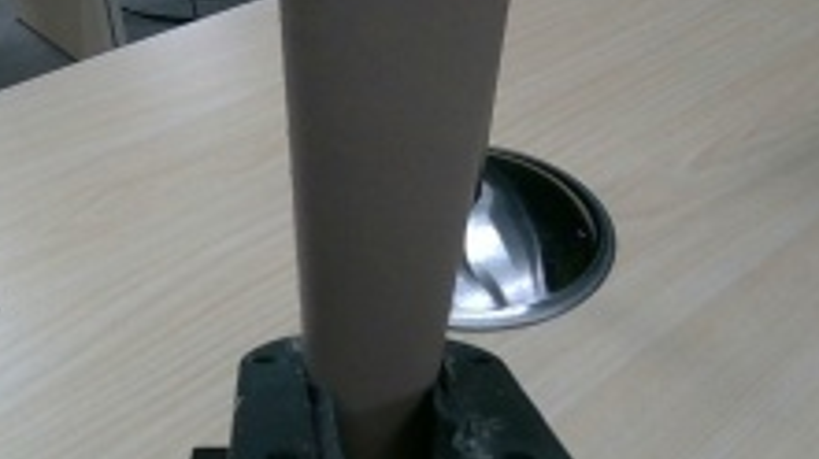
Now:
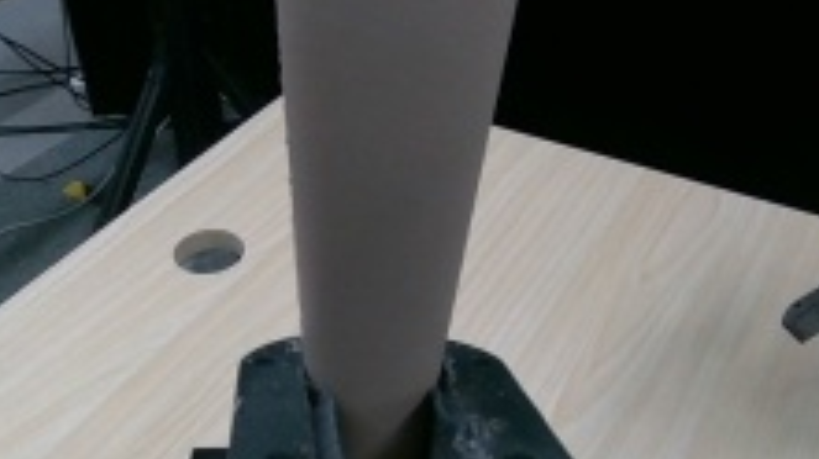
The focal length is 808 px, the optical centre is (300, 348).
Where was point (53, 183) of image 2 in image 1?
hidden
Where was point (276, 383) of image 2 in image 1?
on the gripper
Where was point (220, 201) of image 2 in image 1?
out of view
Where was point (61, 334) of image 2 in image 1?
[237, 42]
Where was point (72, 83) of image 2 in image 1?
out of view
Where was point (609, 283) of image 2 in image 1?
[792, 79]
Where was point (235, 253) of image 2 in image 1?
hidden
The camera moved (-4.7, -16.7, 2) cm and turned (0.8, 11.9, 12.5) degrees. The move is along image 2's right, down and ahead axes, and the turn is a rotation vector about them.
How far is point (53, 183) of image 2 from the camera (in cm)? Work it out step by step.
Same point in image 1: hidden, so can't triangulate
Depth ≈ 174.9 cm
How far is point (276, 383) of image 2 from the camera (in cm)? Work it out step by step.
Same point in image 1: it moves with the camera, so can't triangulate
Depth ≈ 9.5 cm
